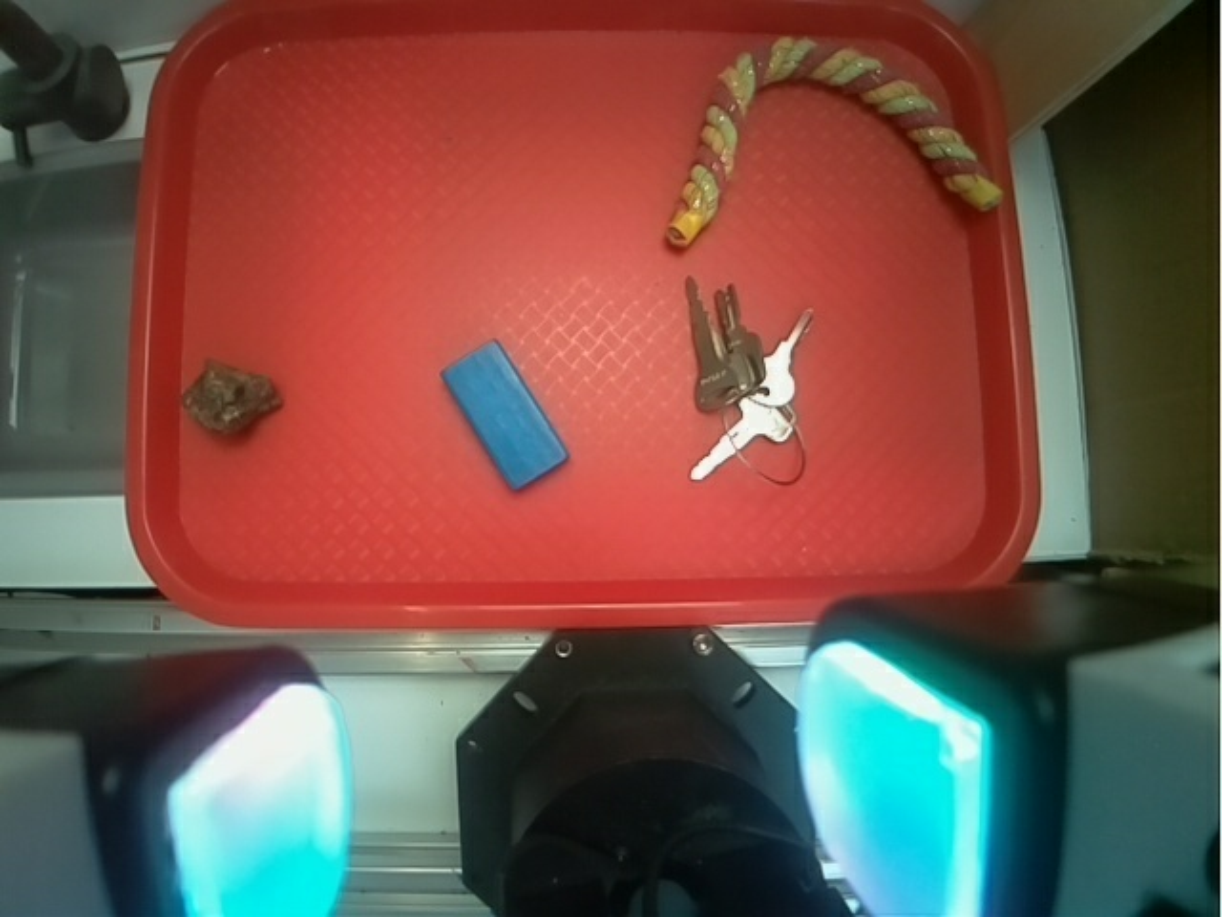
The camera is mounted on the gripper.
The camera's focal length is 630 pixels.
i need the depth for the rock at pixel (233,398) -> Roughly 26.1 cm.
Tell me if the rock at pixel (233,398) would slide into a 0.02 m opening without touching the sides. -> Nope.
